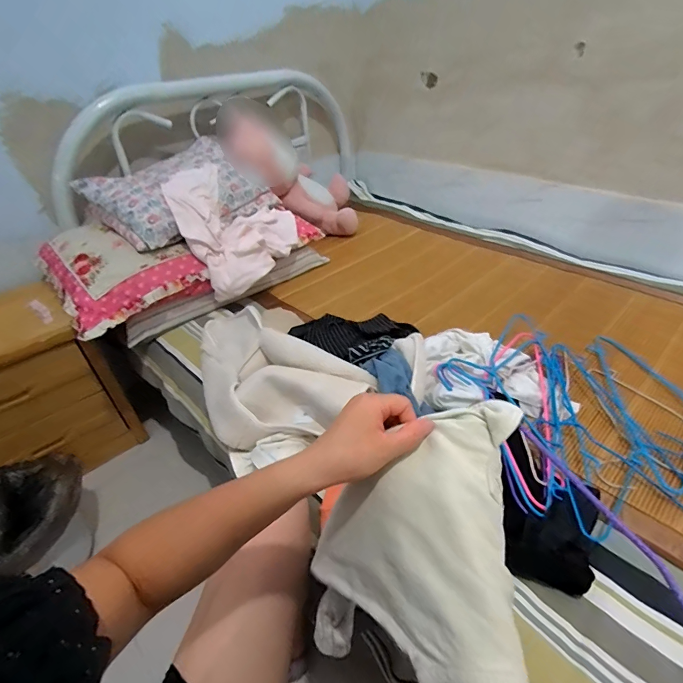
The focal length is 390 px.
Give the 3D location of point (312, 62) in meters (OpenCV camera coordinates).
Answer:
(-0.113, -1.100, 1.520)

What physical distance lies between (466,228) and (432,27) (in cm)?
72.7

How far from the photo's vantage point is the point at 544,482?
642 millimetres

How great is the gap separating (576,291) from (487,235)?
1.784 feet

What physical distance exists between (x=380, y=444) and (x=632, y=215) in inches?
54.65

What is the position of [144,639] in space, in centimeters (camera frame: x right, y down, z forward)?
(-29.5, 44.6, 57.7)

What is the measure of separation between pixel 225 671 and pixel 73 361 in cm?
93.7

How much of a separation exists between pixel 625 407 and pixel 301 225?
999 millimetres

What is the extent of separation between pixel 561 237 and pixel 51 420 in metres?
1.805

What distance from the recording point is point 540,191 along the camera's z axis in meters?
1.438

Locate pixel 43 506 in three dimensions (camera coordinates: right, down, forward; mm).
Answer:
(-669, 372, 867)

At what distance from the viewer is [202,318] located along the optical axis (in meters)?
1.147

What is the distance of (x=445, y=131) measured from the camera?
1.554 m

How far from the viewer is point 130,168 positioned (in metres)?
1.242

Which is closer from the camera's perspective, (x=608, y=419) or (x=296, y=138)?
(x=608, y=419)

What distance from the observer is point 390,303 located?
117.4cm

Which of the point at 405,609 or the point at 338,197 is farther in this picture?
the point at 338,197

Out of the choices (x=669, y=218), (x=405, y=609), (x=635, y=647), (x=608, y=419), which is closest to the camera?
(x=405, y=609)

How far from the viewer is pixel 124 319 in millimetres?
976

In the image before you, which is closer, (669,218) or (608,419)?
(608,419)

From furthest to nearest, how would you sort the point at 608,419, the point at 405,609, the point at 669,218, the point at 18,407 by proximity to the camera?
the point at 669,218 > the point at 18,407 > the point at 608,419 > the point at 405,609

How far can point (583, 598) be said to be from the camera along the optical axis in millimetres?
509

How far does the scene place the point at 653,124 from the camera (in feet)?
3.843
